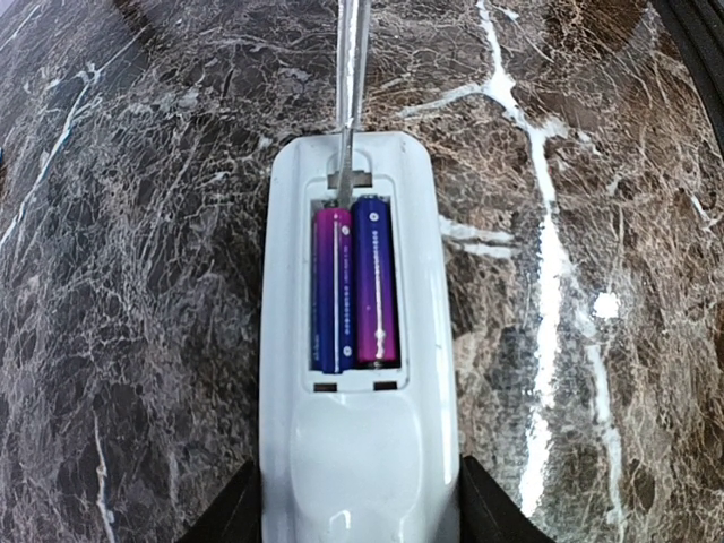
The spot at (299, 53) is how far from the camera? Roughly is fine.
~6 inches
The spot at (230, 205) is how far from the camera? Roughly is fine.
~5 inches
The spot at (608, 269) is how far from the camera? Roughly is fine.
~4 inches
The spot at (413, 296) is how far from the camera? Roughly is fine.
~4 inches
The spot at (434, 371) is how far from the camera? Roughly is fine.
~4 inches
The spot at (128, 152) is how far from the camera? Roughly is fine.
~6 inches
